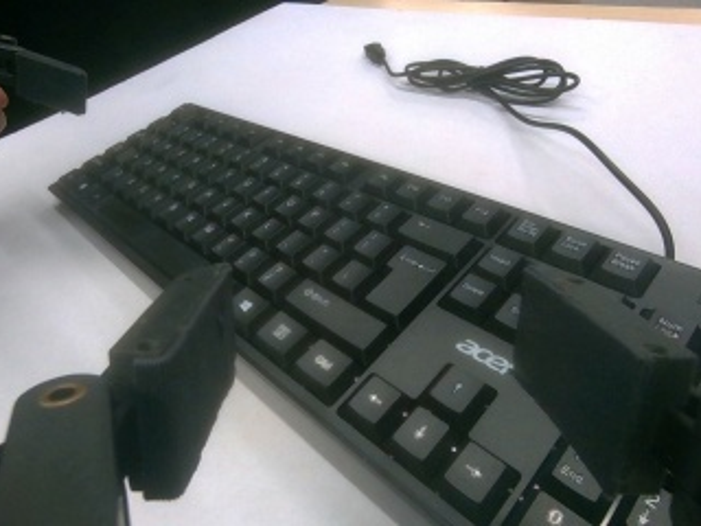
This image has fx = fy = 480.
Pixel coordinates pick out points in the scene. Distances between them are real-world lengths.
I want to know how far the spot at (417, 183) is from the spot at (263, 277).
3.5 inches
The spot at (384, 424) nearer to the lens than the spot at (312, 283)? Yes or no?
Yes
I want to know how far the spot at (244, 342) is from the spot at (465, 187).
5.9 inches
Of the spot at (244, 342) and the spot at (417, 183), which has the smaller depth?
The spot at (244, 342)
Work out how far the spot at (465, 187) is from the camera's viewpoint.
10.4 inches
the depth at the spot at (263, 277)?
8.2 inches
